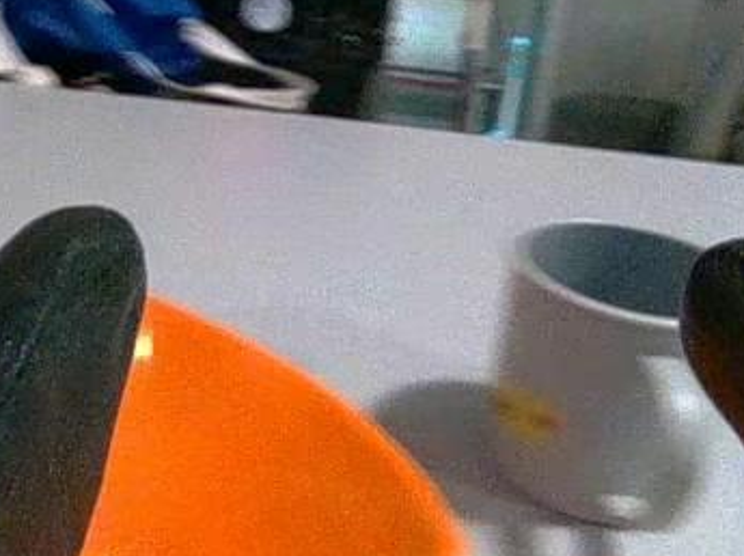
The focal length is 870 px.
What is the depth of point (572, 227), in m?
0.32
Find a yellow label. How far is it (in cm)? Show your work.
Position in the image: (520, 410)
Endpoints: (499, 388), (550, 438)
Size in pixels = sqrt((550 - 499)^2 + (438 - 388)^2) = 71 px
Real size ≈ 2.4 cm
Depth = focal length * real size / size in pixels = 870 * 2.4 / 71 = 29.4 cm
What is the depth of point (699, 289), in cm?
9.7
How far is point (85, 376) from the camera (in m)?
0.08
